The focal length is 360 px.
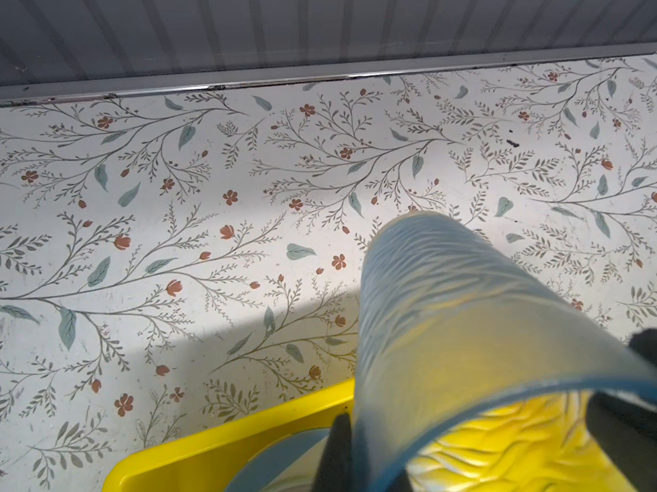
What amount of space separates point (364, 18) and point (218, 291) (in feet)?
1.196

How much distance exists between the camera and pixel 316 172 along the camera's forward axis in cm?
43.3

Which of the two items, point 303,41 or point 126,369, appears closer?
point 126,369

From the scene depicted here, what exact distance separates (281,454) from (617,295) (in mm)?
404

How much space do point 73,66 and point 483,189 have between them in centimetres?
52.9

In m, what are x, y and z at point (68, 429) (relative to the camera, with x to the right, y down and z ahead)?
(-0.227, 0.150, 0.345)

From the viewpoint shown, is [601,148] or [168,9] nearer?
[168,9]

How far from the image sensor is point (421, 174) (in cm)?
43.8

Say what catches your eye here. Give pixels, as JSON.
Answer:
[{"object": "blue tumbler", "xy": [445, 308]}]

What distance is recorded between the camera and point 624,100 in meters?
0.490

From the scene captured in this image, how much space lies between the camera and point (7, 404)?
0.350 meters

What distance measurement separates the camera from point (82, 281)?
0.385m

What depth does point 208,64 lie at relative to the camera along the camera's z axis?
488 mm

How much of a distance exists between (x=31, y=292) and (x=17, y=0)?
279 mm

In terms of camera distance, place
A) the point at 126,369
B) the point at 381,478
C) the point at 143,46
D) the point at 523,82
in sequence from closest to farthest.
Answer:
the point at 381,478 → the point at 126,369 → the point at 143,46 → the point at 523,82

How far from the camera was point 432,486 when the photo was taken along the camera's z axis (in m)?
0.122

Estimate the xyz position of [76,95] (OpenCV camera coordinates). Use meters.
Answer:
(-0.302, -0.171, 0.455)

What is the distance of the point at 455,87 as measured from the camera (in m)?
0.483
